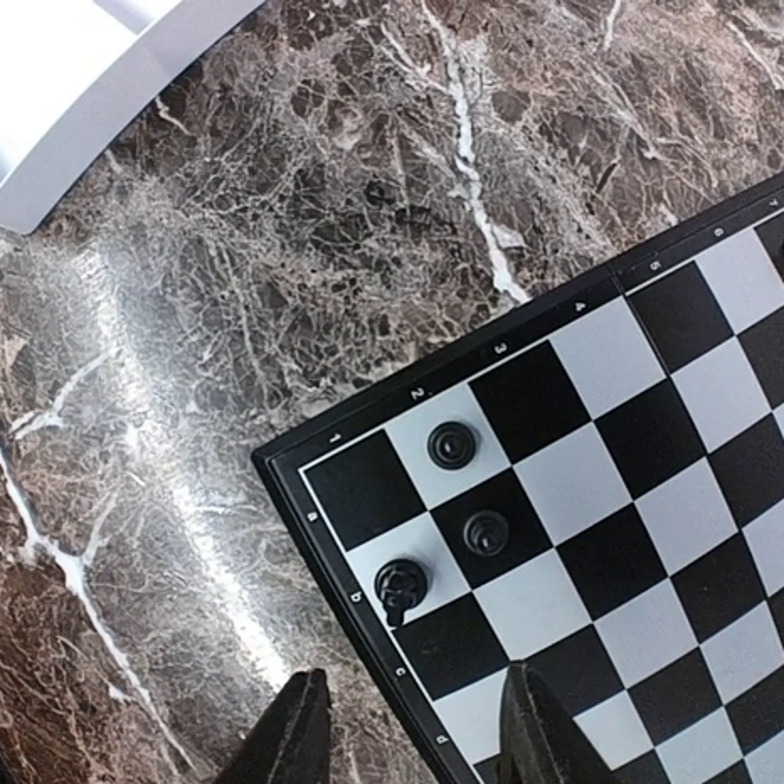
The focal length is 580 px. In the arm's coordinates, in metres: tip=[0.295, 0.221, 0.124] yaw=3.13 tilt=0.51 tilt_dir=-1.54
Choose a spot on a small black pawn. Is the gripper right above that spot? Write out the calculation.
Small black pawn: pixel (401, 584)
Going straight down, the gripper lands at: (423, 578)
Offset right in the image ≈ -0.008 m
Offset up in the image ≈ -0.001 m
Image right, in the arm's axes = (cos(yaw), sin(yaw)) = (cos(3.13), sin(3.13)) = (-1.000, 0.012)
Image up, in the arm's axes = (-sin(yaw), cos(yaw)) = (-0.012, -1.000)
Move = offset right × image right + offset up × image up = -0.008 × (-1.000, 0.012) + (-0.001) × (-0.012, -1.000) = (0.008, 0.001) m
Goal = tip + move = (0.295, 0.221) + (0.008, 0.001) = (0.303, 0.222) m
Length of the move = √(0.008² + 0.001²) = 0.008 m
Lined up (within 0.02 m)? 0.008 < 0.02, so yes
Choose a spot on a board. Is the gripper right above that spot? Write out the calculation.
Board: pixel (707, 581)
Going straight down, the gripper lands at: (423, 578)
Offset right in the image ≈ 0.102 m
Offset up in the image ≈ -0.007 m
Image right, in the arm's axes = (cos(yaw), sin(yaw)) = (cos(3.13), sin(3.13)) = (-1.000, 0.012)
Image up, in the arm's axes = (-sin(yaw), cos(yaw)) = (-0.012, -1.000)
Move = offset right × image right + offset up × image up = 0.102 × (-1.000, 0.012) + (-0.007) × (-0.012, -1.000) = (-0.102, 0.008) m
Goal = tip + move = (0.295, 0.221) + (-0.102, 0.008) = (0.193, 0.229) m
Length of the move = √((-0.102)² + 0.008²) = 0.102 m
Lined up (within 0.02 m)? 0.102 ≥ 0.02, so no
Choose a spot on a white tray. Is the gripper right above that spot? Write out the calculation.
White tray: pixel (19, 88)
Going straight down, the gripper lands at: (423, 578)
Offset right in the image ≈ -0.212 m
Offset up in the image ≈ 0.230 m
Image right, in the arm's axes = (cos(yaw), sin(yaw)) = (cos(3.13), sin(3.13)) = (-1.000, 0.012)
Image up, in the arm's axes = (-sin(yaw), cos(yaw)) = (-0.012, -1.000)
Move = offset right × image right + offset up × image up = -0.212 × (-1.000, 0.012) + 0.230 × (-0.012, -1.000) = (0.209, -0.233) m
Goal = tip + move = (0.295, 0.221) + (0.209, -0.233) = (0.504, -0.012) m
Length of the move = √(0.209² + (-0.233)²) = 0.313 m
Lined up (within 0.02 m)? 0.313 ≥ 0.02, so no
